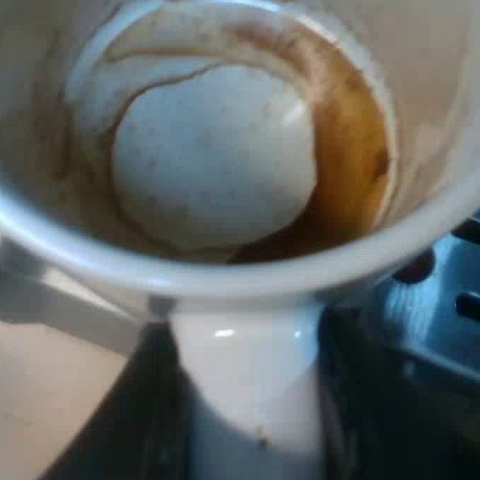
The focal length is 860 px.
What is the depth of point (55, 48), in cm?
14.2
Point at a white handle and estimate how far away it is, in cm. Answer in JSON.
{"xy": [249, 362], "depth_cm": 9.8}
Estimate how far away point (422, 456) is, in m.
0.08
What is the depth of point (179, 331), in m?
0.10
